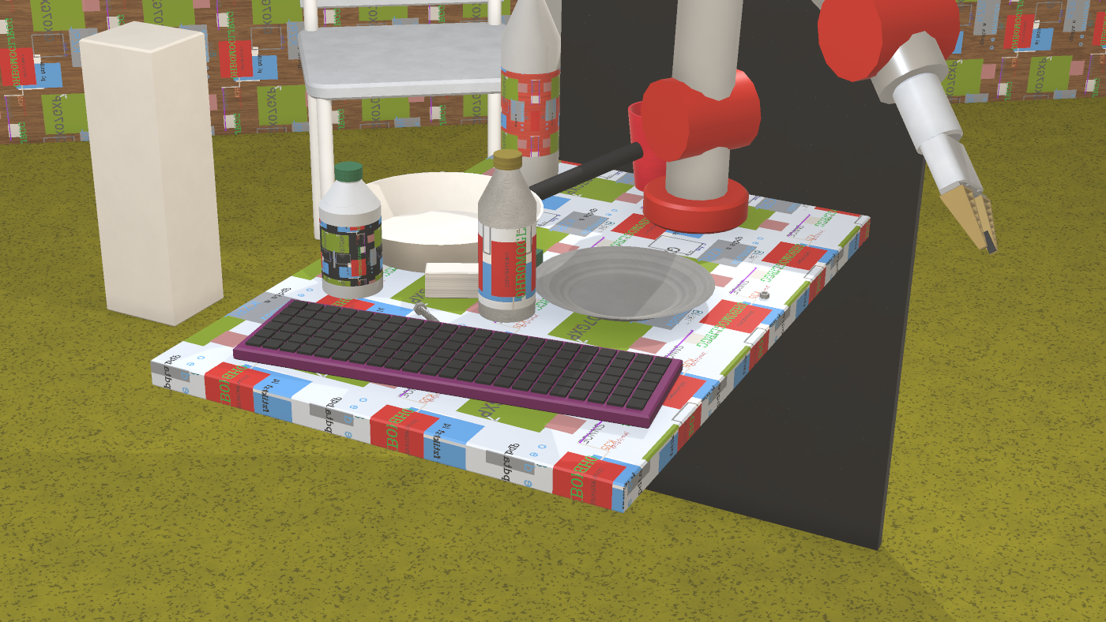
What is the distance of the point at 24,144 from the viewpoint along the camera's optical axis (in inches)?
161.43

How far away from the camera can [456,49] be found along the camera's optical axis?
10.708 ft

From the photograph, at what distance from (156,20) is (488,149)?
1.029 meters

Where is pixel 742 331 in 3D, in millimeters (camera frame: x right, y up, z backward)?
(200, -22, -1744)

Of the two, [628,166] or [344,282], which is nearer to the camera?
[344,282]

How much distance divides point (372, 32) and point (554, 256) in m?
1.625

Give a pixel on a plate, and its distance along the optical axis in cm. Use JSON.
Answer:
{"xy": [623, 282], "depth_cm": 184.7}

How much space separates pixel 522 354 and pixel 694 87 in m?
0.471

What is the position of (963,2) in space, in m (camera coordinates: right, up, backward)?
(1.101, 0.828, -4.421)

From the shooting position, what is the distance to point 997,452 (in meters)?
2.754

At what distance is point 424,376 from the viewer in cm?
160.5

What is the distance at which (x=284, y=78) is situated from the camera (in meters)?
4.159

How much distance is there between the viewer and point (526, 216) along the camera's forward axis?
1.713 metres

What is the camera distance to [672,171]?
200.6cm

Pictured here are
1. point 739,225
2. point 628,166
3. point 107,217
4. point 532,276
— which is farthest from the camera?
point 107,217

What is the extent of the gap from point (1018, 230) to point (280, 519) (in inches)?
75.81

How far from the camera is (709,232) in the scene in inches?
78.44

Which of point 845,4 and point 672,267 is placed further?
point 672,267

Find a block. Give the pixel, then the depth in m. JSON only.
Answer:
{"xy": [451, 280], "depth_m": 1.800}
